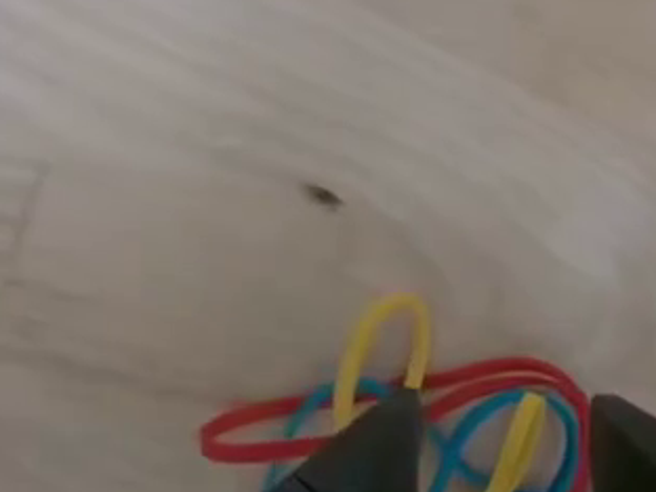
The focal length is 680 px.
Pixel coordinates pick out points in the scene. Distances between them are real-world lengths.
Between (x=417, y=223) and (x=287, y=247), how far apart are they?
25 mm

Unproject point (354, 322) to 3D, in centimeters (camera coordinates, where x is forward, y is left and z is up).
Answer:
(13.3, -0.5, -1.5)

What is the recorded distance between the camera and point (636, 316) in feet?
0.448

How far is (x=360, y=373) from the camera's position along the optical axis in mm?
134

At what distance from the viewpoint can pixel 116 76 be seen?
0.410ft

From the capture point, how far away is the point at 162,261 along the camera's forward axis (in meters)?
0.129

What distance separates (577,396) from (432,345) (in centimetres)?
3.4

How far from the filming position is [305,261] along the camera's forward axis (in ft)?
0.428

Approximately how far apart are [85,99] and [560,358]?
0.332ft

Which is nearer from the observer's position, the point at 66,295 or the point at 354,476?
the point at 354,476

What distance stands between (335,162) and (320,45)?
0.021 metres

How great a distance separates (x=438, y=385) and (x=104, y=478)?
0.215ft

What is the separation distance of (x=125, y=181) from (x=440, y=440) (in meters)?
0.077

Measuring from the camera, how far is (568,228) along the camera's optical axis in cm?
13.3

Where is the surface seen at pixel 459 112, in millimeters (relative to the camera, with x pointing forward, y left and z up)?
(129, -25, 25)

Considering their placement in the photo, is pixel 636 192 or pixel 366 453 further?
pixel 636 192

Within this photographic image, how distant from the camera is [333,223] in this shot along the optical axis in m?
0.130

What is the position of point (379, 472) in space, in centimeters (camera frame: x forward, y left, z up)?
(7.4, -0.6, -2.5)

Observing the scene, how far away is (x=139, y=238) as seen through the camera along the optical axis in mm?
128

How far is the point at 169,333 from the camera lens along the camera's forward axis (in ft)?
0.428

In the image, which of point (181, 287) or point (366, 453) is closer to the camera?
point (366, 453)
